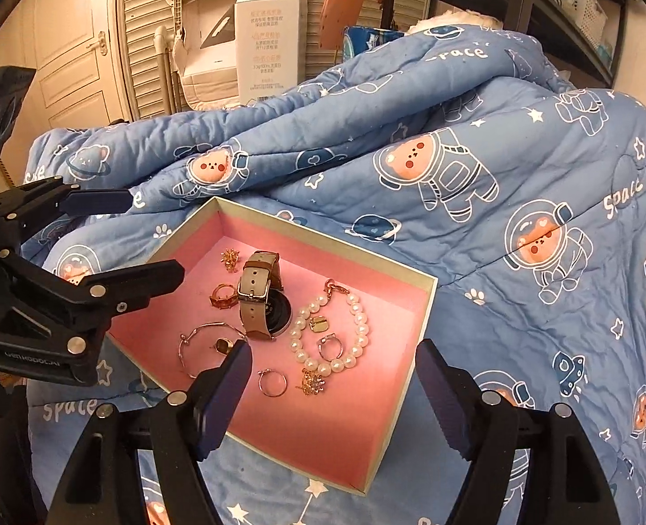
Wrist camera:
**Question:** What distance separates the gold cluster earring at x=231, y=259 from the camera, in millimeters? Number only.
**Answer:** 240

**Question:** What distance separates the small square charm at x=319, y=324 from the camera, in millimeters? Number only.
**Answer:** 208

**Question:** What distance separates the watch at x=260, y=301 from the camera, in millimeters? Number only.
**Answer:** 162

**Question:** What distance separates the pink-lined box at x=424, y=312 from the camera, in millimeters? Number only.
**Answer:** 174

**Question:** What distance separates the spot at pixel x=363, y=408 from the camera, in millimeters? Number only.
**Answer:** 169

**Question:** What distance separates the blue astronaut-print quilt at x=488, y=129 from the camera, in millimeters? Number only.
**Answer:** 182

